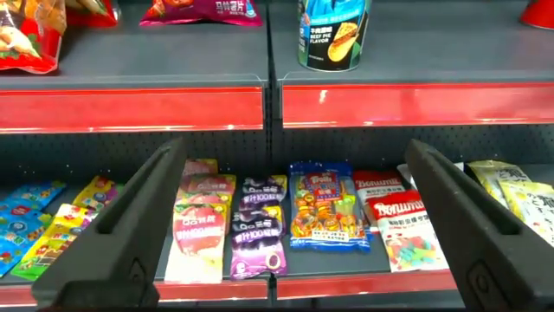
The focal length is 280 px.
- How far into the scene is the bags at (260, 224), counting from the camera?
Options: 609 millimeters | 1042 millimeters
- 609 millimeters
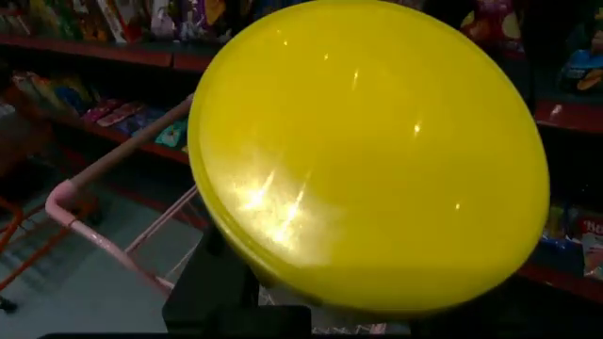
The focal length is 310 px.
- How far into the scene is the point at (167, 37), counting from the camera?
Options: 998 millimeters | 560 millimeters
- 998 millimeters
